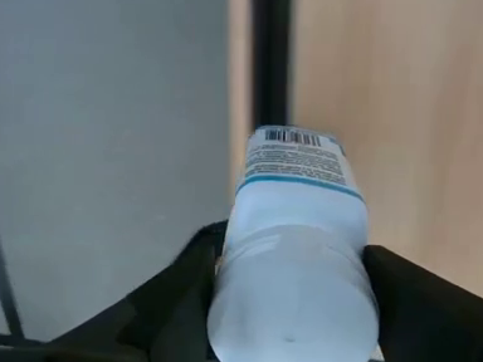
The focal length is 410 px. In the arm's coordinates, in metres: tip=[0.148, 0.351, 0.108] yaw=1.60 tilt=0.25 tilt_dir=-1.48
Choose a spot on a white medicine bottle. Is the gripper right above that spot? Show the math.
White medicine bottle: at (292, 253)
Going straight down, the gripper lands at: (296, 264)
Gap right in the picture ≈ 0.001 m
Gap up in the picture ≈ 0.014 m
Picture right, in the arm's axes = (cos(yaw), sin(yaw)) = (cos(1.60), sin(1.60)) = (-0.029, 1.000)
Picture up, in the arm's axes = (-sin(yaw), cos(yaw)) = (-1.000, -0.029)
Move = gap right × picture right + gap up × picture up = 0.001 × (-0.029, 1.000) + 0.014 × (-1.000, -0.029) = (-0.014, 0.001) m
Goal = tip + move = (0.148, 0.351) + (-0.014, 0.001) = (0.134, 0.352) m
Distance to move = √((-0.014)² + 0.001²) = 0.014 m
Lined up (within 0.02 m)? 0.014 < 0.02, so yes
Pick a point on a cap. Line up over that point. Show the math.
Cap: at (244, 259)
Going straight down, the gripper lands at: (296, 264)
Gap right in the picture ≈ -0.009 m
Gap up in the picture ≈ 0.012 m
Picture right, in the arm's axes = (cos(yaw), sin(yaw)) = (cos(1.60), sin(1.60)) = (-0.029, 1.000)
Picture up, in the arm's axes = (-sin(yaw), cos(yaw)) = (-1.000, -0.029)
Move = gap right × picture right + gap up × picture up = -0.009 × (-0.029, 1.000) + 0.012 × (-1.000, -0.029) = (-0.012, -0.009) m
Goal = tip + move = (0.148, 0.351) + (-0.012, -0.009) = (0.136, 0.342) m
Distance to move = √((-0.012)² + (-0.009)²) = 0.015 m
Lined up before the move (within 0.02 m)? 0.015 < 0.02, so yes
